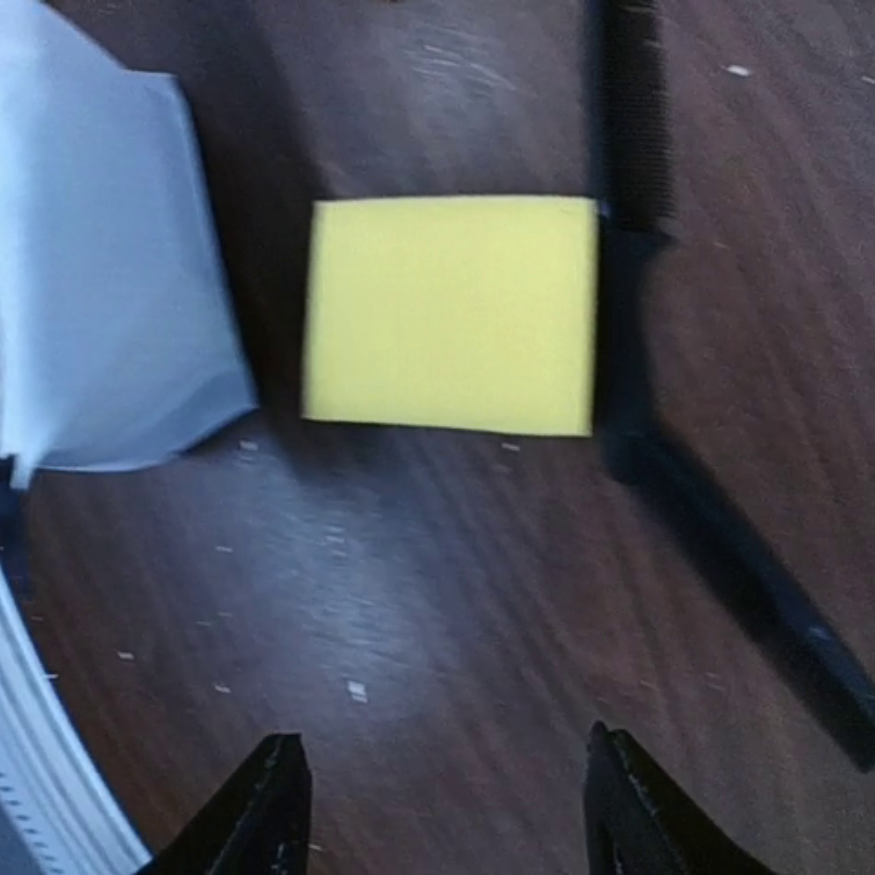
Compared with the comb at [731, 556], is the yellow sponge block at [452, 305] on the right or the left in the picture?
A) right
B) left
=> B
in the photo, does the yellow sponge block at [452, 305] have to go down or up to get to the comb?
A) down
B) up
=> A
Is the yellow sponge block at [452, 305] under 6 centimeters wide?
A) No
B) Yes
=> A
